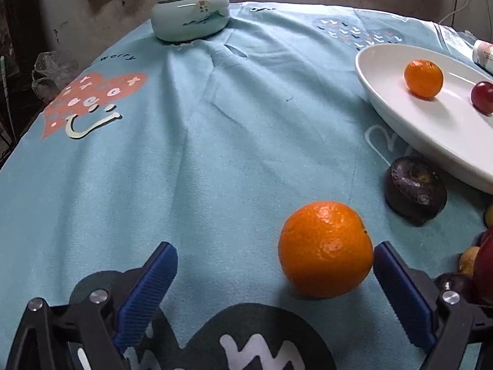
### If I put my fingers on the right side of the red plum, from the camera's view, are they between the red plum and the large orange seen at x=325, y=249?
no

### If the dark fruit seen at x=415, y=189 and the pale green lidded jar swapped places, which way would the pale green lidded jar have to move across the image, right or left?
right

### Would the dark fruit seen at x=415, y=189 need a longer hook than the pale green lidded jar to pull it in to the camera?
no

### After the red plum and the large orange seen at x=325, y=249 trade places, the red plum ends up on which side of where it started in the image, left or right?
left

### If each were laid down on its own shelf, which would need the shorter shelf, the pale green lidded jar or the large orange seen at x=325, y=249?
the large orange

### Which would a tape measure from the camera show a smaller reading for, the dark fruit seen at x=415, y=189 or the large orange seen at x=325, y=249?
the large orange

